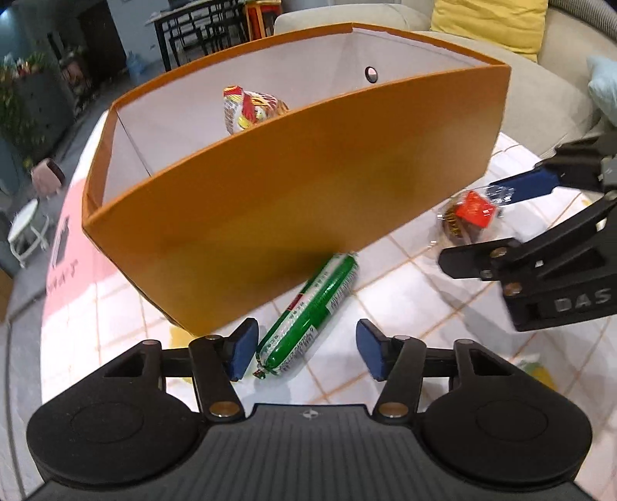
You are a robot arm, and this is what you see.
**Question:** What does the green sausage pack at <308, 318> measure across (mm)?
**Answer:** I'd estimate 21 millimeters.

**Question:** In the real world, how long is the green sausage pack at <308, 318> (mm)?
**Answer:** I make the green sausage pack at <308, 318> about 92 millimeters.

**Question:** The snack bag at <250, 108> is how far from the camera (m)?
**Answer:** The depth is 0.179 meters.

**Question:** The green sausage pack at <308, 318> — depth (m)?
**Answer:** It's roughly 0.148 meters from the lens.

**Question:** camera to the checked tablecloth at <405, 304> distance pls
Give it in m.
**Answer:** Close to 0.175 meters.

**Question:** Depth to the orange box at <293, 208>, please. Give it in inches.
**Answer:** That's 5.5 inches.

